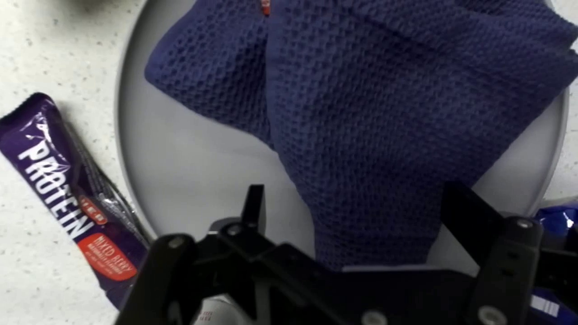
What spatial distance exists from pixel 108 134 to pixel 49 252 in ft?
0.322

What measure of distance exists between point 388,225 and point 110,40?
190 mm

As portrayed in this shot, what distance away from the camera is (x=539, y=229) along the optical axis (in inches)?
4.24

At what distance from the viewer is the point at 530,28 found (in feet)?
0.527

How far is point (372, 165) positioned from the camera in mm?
176

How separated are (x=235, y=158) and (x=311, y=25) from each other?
0.097 metres

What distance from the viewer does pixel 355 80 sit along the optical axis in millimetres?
157

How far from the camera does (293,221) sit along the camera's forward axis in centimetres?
22.3

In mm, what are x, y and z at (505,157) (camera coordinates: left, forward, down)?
(-136, 210, -1)

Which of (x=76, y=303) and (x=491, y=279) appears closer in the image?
(x=491, y=279)

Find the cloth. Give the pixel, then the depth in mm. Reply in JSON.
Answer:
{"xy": [370, 135], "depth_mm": 173}

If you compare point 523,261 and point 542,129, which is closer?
point 523,261

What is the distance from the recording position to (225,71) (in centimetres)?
16.9

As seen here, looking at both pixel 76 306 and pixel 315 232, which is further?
pixel 76 306

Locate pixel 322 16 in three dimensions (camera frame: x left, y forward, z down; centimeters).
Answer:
(-1.3, 14.5, -6.3)

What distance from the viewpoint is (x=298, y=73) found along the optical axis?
154mm

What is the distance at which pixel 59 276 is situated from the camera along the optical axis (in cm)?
23.4

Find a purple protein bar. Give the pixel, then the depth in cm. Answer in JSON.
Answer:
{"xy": [59, 189], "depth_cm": 18.6}

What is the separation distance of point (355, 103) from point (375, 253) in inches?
3.18
